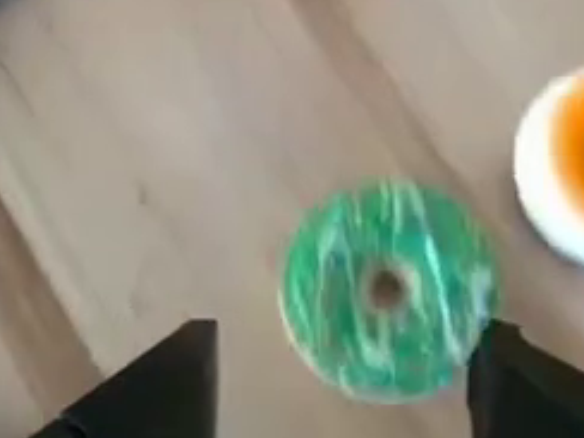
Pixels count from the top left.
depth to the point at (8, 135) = 7.6 inches.
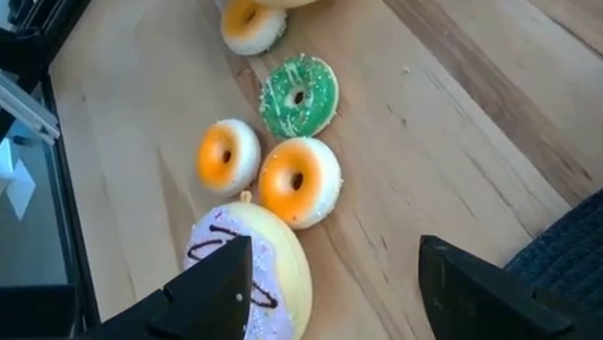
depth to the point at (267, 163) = 9.0 inches.
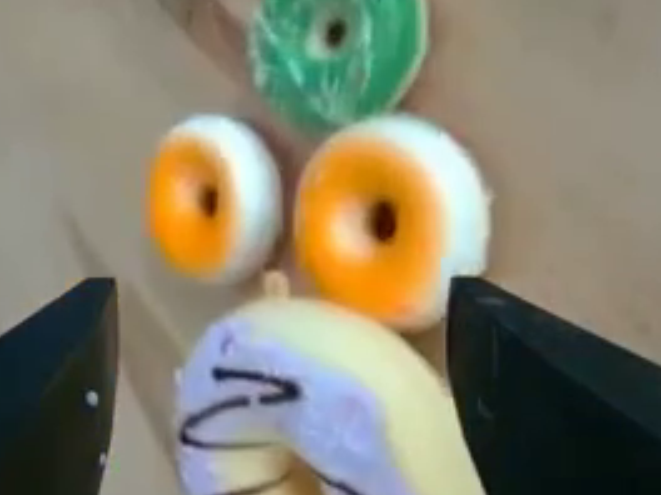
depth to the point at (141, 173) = 10.6 inches.
